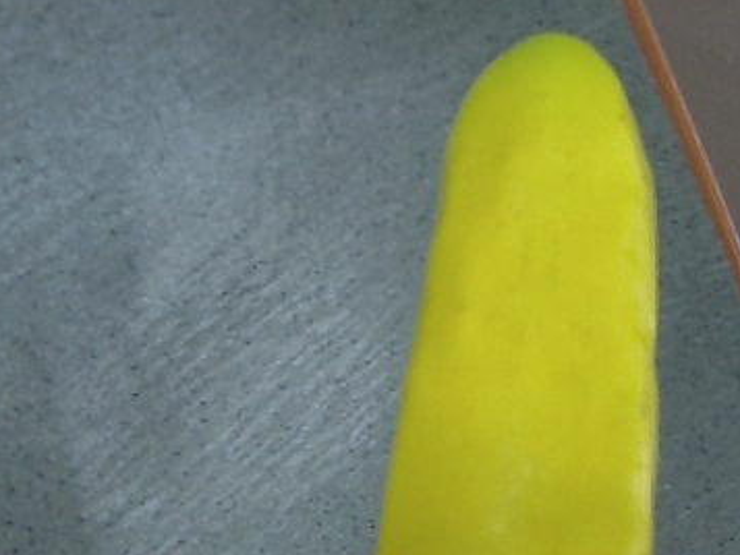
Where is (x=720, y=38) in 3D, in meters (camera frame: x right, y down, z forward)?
(0.099, -0.068, 0.266)

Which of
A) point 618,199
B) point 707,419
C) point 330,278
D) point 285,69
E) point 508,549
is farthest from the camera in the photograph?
point 707,419

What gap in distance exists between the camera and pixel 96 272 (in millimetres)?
180

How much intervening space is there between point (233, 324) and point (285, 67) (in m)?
0.052

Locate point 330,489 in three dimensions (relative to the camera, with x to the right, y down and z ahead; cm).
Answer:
(-0.9, 4.6, 21.1)

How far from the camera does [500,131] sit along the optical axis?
163 mm

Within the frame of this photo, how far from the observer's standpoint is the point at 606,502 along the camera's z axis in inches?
5.44

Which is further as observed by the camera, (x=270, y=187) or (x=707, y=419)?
(x=707, y=419)

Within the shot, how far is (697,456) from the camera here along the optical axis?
0.234 metres

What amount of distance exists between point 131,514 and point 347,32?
4.17 inches

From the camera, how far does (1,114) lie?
16.0 cm

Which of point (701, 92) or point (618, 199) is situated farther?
point (701, 92)

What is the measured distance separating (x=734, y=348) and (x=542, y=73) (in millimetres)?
98

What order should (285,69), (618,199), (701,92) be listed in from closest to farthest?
1. (618,199)
2. (285,69)
3. (701,92)

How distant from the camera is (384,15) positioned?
7.07 inches

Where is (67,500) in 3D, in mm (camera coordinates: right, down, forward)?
(-60, 44, 196)

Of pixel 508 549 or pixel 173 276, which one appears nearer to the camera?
pixel 508 549

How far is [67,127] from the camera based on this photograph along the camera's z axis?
0.166 m

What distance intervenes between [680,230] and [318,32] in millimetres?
93

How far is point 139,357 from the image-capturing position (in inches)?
7.46

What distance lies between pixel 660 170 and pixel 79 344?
12.4 centimetres

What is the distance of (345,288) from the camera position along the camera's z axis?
200 mm
